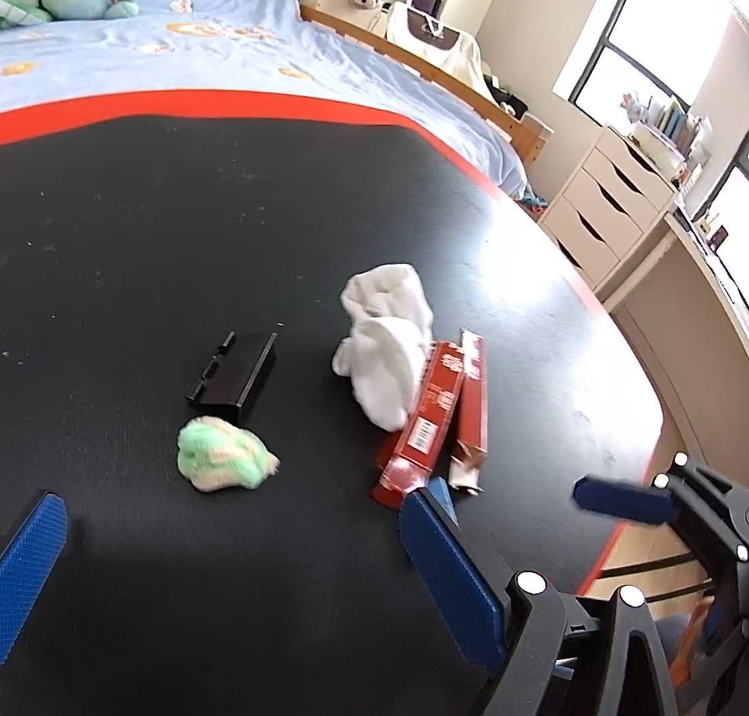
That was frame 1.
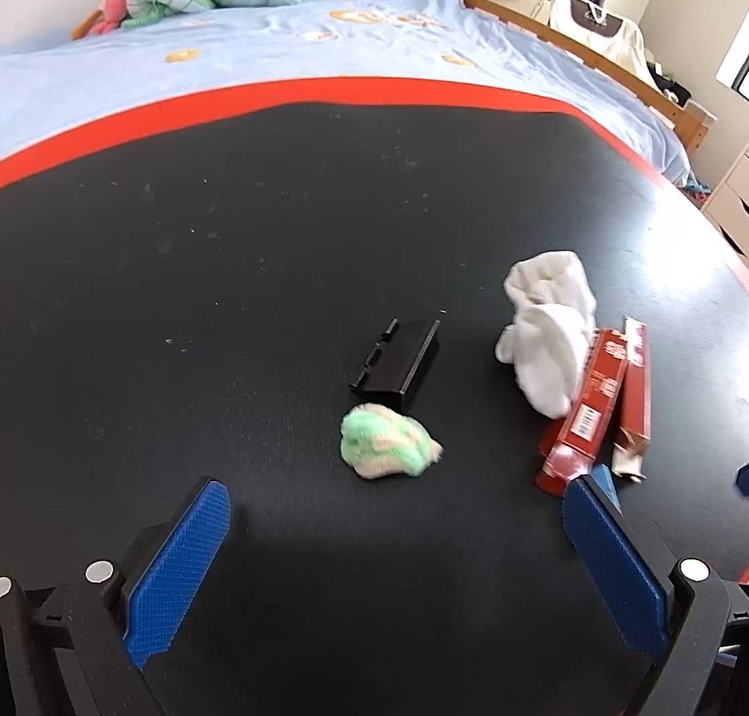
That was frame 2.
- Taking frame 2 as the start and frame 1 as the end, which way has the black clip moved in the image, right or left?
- Left
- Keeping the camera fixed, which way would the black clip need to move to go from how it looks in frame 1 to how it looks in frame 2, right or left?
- Right
